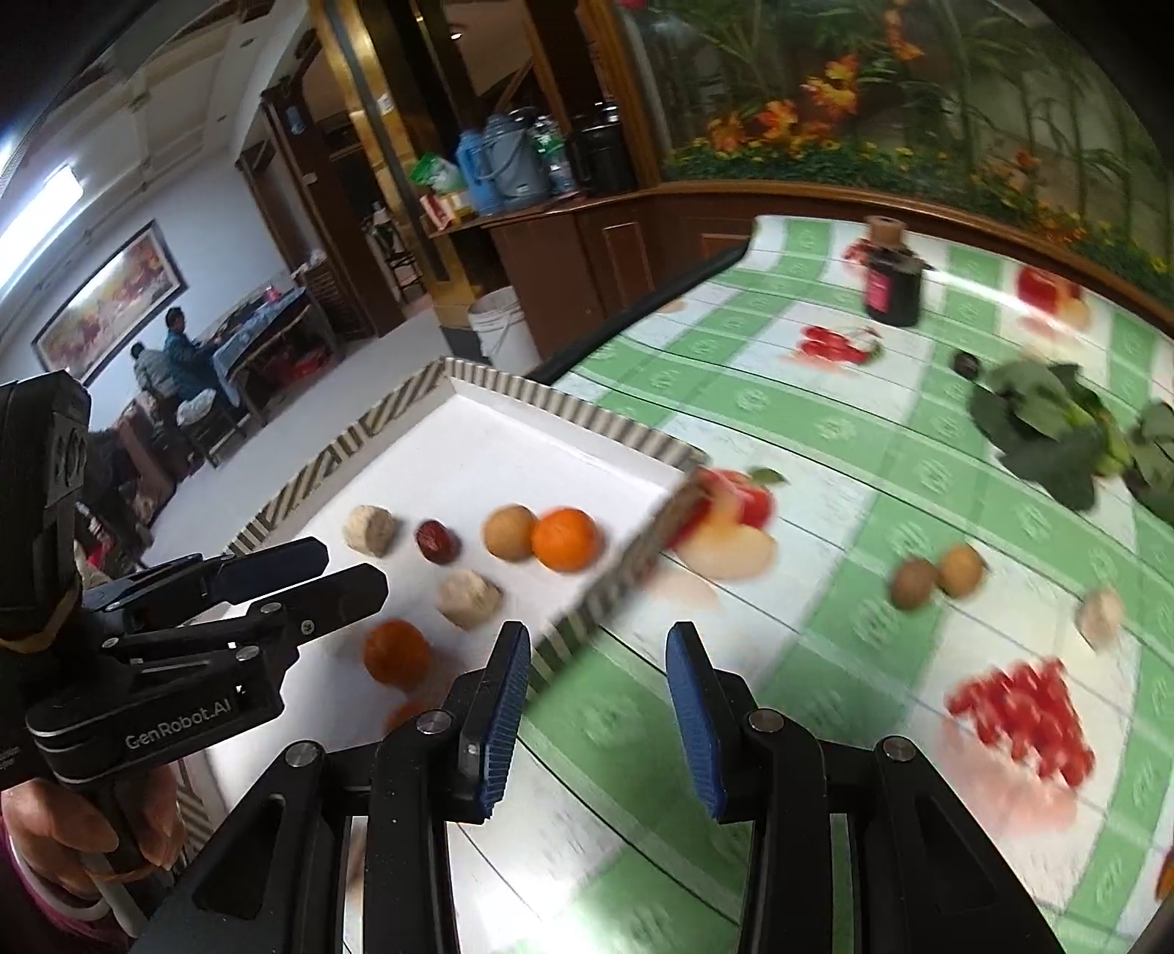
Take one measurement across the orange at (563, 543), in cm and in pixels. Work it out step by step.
Actual size ≈ 3.1 cm
Edges: (543, 564), (590, 517)
Size in the image = sqrt((590 - 543)^2 + (564 - 517)^2) = 66 px
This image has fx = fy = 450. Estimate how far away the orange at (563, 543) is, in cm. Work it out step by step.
Distance from the camera = focal length * actual size / size in the image = 450 * 3.1 / 66 = 21.1 cm
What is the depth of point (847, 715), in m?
0.142
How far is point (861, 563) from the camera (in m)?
0.181
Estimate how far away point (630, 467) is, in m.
0.242
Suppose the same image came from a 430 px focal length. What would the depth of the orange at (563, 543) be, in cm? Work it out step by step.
Distance from the camera = focal length * actual size / size in the image = 430 * 3.1 / 66 = 20.2 cm
